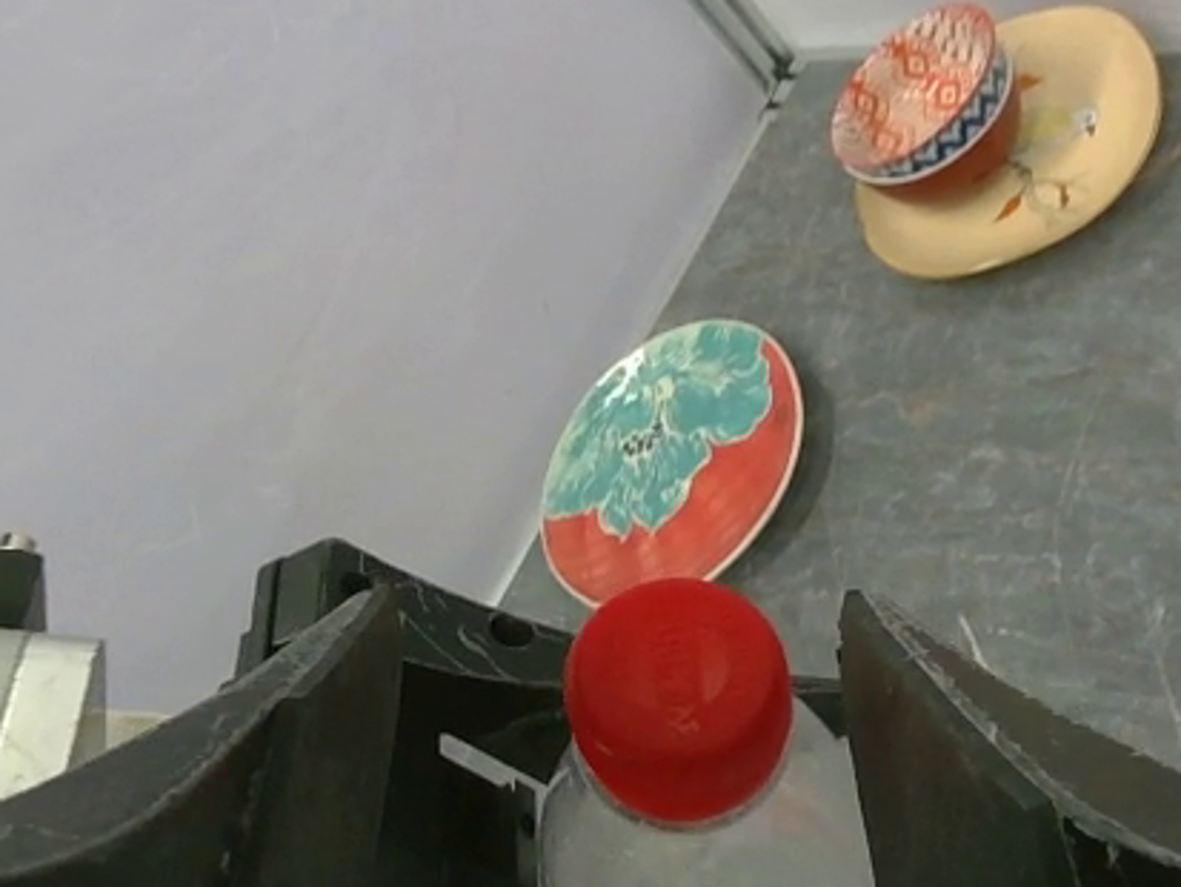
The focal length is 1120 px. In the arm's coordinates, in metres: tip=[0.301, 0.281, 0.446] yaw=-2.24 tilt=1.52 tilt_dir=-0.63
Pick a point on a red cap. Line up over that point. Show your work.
Red cap: at (676, 670)
Where the gripper would land: (667, 644)
Error right in the image ~ 0.000 m
Error up in the image ~ -0.004 m
Image right, in the arm's axes = (cos(yaw), sin(yaw)) = (cos(-2.24), sin(-2.24)) = (-0.620, -0.784)
Image up, in the arm's axes = (-sin(yaw), cos(yaw)) = (0.784, -0.620)
Move = error right * image right + error up * image up = 0.000 * (-0.620, -0.784) + (-0.004) * (0.784, -0.620) = (-0.003, 0.002) m
New position = tip + move = (0.301, 0.281) + (-0.003, 0.002) = (0.298, 0.283) m
Length of the move = sqrt((-0.003)**2 + 0.002**2) = 0.004 m
Lined up before the move (within 0.02 m)? 0.004 < 0.02, so yes
